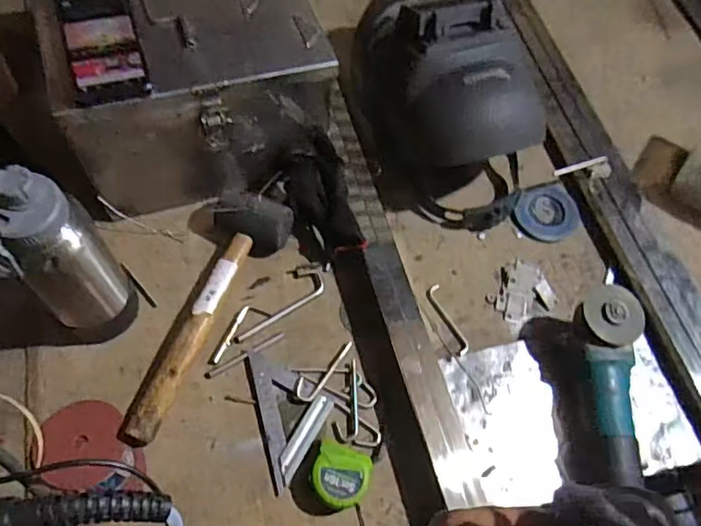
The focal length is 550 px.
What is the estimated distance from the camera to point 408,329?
662mm

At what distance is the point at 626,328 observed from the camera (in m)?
0.640

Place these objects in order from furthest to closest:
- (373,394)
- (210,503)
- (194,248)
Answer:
(194,248) → (373,394) → (210,503)

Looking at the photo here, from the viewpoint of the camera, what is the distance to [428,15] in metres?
0.660

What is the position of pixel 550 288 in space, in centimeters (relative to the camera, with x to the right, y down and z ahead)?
(26.8, 3.5, 73.0)

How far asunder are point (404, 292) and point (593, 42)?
1.999 ft

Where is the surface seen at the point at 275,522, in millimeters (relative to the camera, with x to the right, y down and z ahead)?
(-83, 286, 591)

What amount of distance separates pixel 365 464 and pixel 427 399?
0.331 feet

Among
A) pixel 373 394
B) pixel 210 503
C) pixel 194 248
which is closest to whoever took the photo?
pixel 210 503

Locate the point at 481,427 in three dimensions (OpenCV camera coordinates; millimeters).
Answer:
(160, 202, 658)

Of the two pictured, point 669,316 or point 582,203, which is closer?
point 669,316

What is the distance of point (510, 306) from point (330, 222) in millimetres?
265

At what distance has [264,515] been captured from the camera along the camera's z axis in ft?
1.947

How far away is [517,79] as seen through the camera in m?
0.676

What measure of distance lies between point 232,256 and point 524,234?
0.414 metres

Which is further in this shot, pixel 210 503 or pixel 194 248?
pixel 194 248

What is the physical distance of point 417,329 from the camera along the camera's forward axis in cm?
66.7

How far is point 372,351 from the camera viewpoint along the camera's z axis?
0.672m

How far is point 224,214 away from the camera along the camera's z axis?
707 mm

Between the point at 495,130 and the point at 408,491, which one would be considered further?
the point at 495,130

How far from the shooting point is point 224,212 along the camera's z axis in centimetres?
70.1

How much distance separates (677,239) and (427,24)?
0.459 meters

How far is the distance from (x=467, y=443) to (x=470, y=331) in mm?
146
